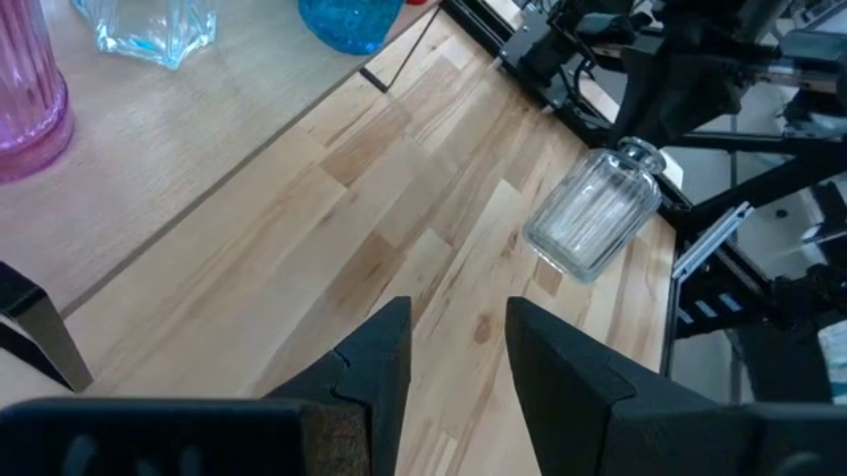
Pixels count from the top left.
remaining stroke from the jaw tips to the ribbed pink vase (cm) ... 7.1
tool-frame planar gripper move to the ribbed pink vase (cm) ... left: 15.9 / up: 4.4
